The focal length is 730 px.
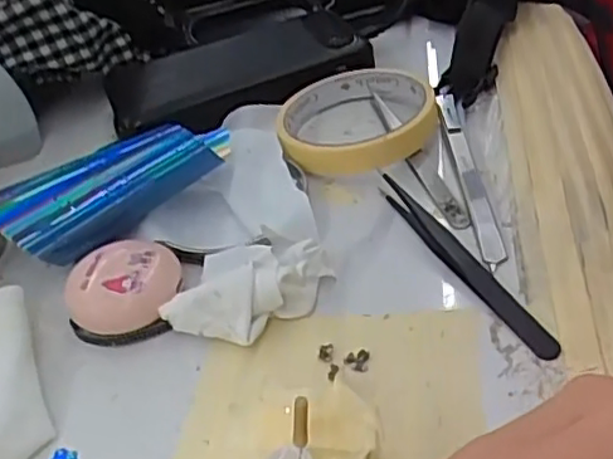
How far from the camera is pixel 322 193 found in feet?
1.238

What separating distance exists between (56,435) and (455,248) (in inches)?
6.94

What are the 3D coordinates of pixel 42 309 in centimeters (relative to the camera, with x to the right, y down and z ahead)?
(-11.8, 3.6, 34.4)

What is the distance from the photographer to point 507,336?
288mm

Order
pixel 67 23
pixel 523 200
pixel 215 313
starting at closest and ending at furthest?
1. pixel 215 313
2. pixel 523 200
3. pixel 67 23

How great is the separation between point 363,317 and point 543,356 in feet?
0.247

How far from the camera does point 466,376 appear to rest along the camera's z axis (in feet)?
0.912

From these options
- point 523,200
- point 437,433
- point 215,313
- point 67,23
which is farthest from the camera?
point 67,23

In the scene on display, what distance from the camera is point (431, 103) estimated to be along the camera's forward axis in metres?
0.388

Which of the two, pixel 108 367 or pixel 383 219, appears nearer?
pixel 108 367

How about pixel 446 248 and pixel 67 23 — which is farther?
pixel 67 23

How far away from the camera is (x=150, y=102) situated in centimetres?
43.0

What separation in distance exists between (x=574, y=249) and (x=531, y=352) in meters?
0.060

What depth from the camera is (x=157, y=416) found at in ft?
0.954

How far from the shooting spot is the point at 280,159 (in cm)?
38.9

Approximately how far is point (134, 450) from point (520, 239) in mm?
184

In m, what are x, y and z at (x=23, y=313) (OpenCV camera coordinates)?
(-0.120, 0.036, 0.327)

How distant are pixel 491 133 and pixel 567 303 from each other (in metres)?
0.128

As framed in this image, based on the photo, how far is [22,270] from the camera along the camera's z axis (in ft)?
1.189

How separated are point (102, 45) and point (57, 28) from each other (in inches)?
1.22

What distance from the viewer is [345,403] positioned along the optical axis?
0.238m

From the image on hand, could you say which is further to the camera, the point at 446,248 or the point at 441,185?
the point at 441,185

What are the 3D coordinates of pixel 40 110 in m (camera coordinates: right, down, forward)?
(-0.161, -0.073, 0.466)
